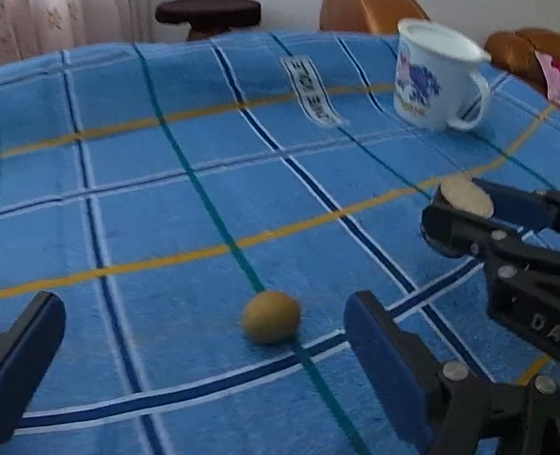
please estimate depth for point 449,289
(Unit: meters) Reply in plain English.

About 0.202 metres.

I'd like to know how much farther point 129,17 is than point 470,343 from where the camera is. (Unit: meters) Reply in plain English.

1.590 metres.

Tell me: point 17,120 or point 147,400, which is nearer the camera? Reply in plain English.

Point 147,400 is closer to the camera.

